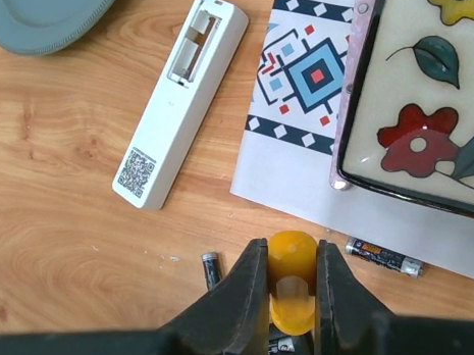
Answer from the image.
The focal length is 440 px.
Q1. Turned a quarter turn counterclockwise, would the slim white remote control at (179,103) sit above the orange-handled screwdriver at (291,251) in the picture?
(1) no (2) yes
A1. 1

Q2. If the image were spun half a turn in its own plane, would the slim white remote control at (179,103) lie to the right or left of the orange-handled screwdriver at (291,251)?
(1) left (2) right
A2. 2

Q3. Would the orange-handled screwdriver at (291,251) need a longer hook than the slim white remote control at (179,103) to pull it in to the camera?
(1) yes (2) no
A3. 2

